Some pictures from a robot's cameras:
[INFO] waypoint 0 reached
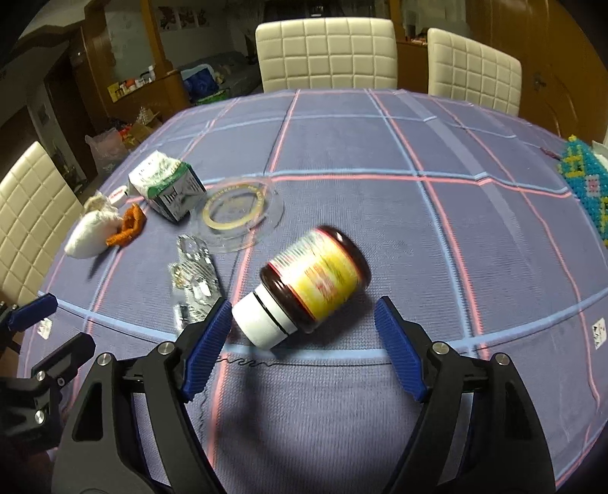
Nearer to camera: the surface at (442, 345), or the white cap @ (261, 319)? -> the surface at (442, 345)
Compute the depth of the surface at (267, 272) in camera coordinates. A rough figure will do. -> 4in
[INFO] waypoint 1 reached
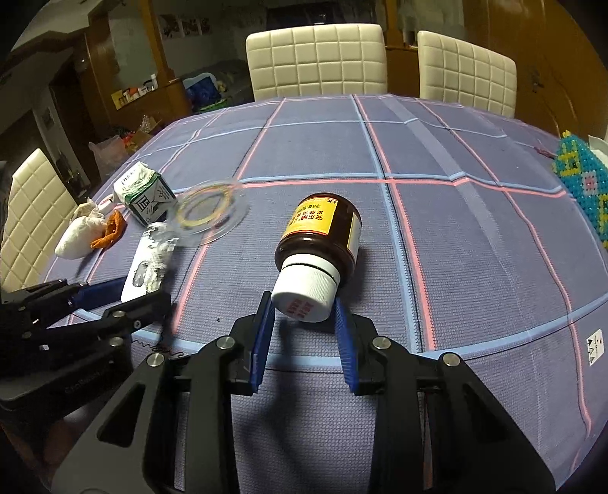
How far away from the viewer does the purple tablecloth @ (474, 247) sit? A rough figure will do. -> 6in
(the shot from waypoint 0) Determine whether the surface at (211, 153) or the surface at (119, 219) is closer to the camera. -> the surface at (119, 219)
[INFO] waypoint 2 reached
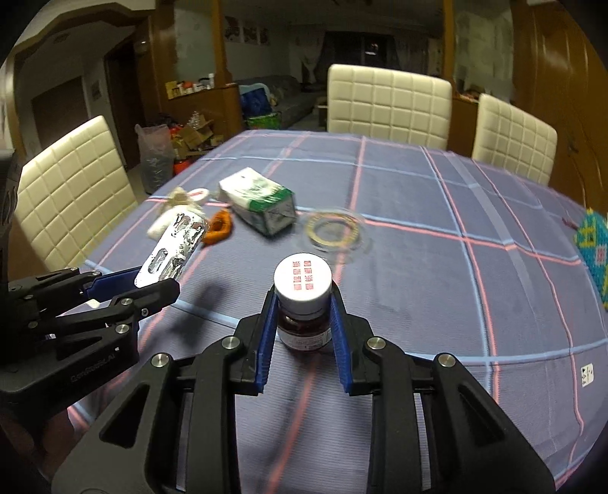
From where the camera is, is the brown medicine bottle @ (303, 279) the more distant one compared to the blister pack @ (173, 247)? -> no
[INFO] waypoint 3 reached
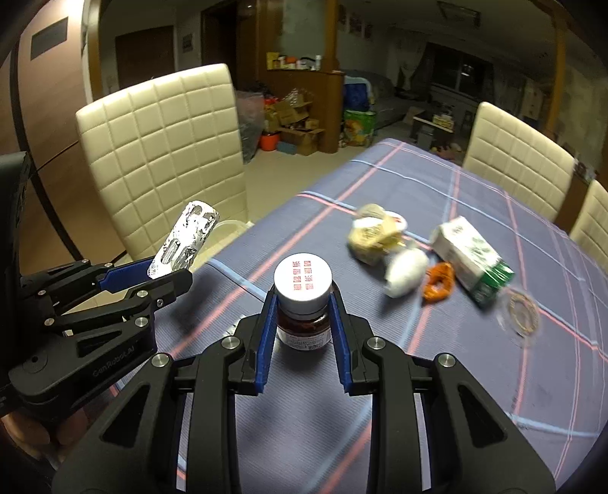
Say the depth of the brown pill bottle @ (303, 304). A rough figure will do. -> 4in
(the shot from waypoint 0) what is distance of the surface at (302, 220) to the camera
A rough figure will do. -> 7in
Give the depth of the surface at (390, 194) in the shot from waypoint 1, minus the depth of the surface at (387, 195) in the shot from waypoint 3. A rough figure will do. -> -6in
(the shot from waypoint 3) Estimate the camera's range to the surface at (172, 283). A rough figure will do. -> 5in
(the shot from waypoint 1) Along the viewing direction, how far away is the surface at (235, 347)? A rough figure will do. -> 3in
